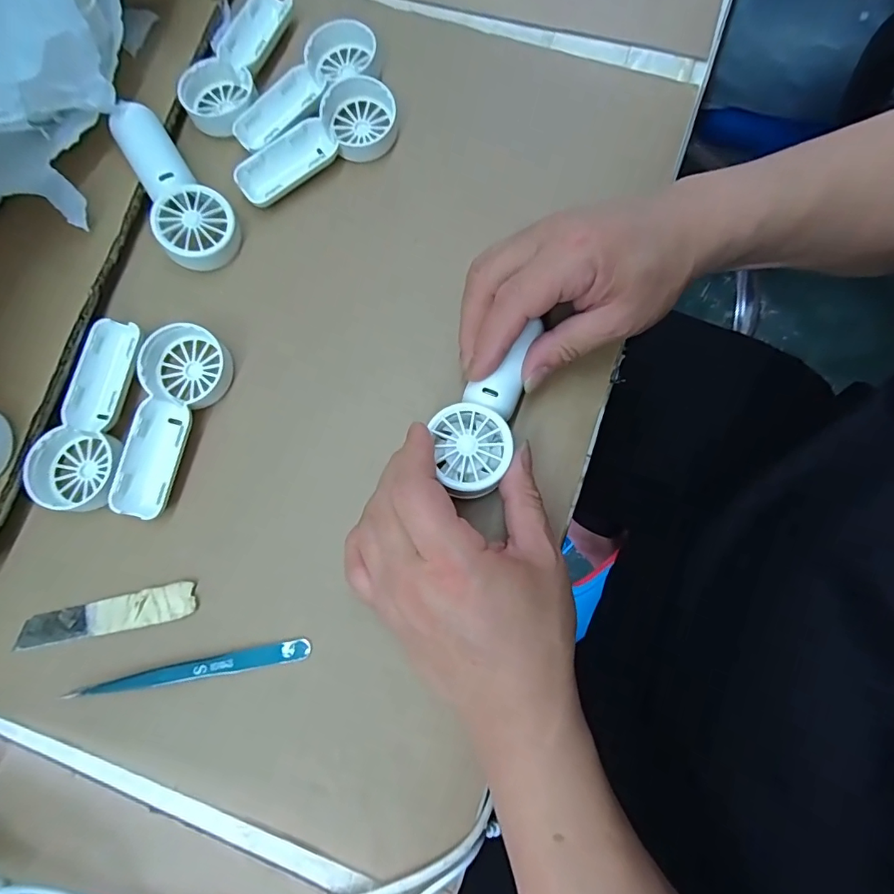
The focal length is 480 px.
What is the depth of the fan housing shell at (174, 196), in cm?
29.8
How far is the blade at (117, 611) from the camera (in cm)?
26.5
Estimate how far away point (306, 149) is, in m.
0.301
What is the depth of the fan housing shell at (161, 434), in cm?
27.9
